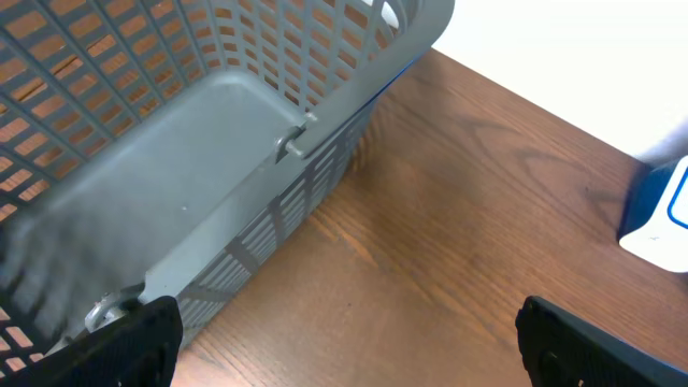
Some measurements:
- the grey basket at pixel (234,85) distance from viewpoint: 18.6 inches
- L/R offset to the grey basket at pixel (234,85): 6.0 inches to the left
